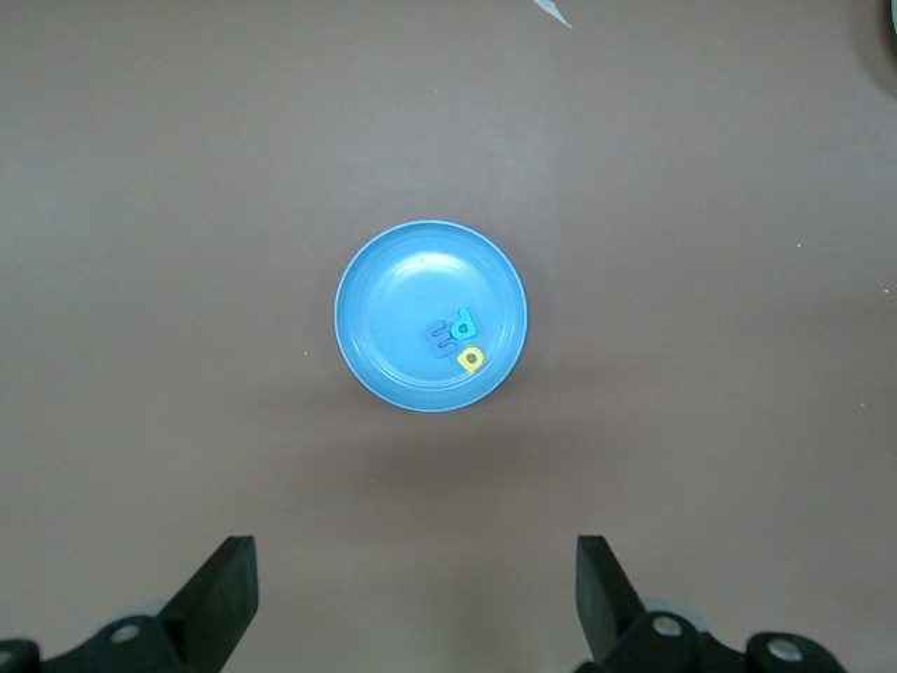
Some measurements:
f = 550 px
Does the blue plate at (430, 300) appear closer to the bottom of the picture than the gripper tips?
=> No.
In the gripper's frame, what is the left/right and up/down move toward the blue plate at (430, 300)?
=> Left 0.013 meters, up 0.070 meters.
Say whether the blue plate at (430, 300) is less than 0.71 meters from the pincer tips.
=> Yes.
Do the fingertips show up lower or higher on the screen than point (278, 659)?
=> Higher.
